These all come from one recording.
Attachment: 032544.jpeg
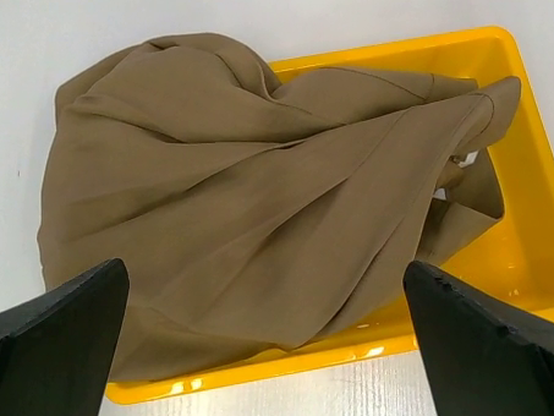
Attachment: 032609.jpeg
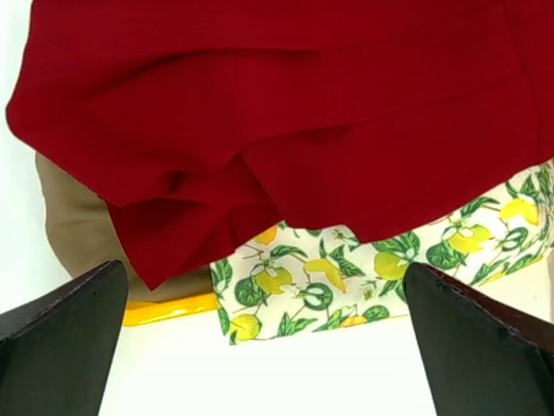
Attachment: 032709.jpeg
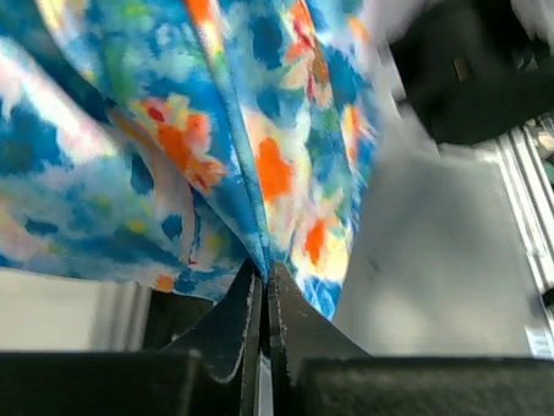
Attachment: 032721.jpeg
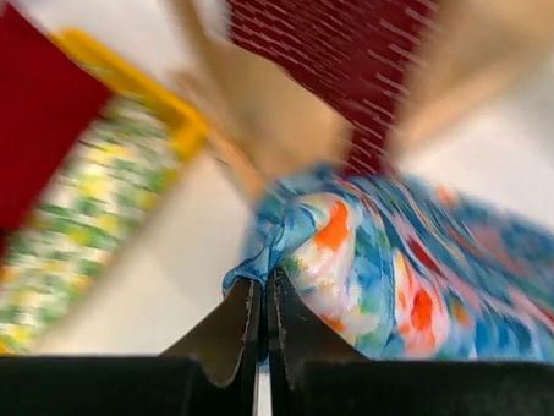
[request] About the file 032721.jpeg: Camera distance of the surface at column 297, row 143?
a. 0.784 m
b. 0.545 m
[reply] b
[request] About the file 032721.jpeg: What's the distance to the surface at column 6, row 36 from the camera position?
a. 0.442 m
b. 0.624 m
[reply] a
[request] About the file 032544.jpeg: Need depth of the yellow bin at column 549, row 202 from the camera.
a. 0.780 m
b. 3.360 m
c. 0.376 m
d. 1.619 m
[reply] c
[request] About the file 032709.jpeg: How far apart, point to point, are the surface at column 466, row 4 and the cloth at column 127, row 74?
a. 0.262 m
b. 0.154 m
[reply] a
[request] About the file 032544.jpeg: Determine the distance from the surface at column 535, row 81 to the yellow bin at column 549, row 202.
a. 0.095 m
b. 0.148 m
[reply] b
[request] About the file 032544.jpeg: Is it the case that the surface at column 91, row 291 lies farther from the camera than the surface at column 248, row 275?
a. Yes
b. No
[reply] b
